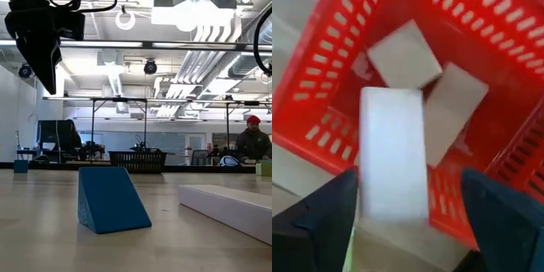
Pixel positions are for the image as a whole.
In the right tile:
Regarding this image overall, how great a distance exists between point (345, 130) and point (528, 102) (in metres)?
0.123

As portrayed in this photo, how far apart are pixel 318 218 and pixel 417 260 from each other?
0.162 metres

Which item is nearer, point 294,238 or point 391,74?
point 294,238

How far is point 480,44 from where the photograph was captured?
158 millimetres

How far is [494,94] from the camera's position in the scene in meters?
0.168

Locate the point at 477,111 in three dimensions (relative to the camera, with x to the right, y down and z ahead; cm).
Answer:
(4.7, -1.7, 17.0)

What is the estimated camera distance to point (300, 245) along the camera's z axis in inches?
2.09

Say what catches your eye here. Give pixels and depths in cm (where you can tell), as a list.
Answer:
- red bin [505,45]: 14.9 cm
- plain wood block [393,154]

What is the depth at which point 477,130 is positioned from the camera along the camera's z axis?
0.571 feet

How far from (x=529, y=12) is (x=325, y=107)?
12.0 cm

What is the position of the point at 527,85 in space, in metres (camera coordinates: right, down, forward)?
(0.078, -0.034, 0.168)

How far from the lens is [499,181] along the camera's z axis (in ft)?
0.567

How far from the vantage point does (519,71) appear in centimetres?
16.5

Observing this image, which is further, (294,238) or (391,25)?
(391,25)

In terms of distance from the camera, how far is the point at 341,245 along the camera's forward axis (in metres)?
0.083

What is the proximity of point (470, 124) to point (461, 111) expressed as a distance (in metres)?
0.026

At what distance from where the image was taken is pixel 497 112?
0.563 ft

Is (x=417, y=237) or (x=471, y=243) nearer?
(x=471, y=243)
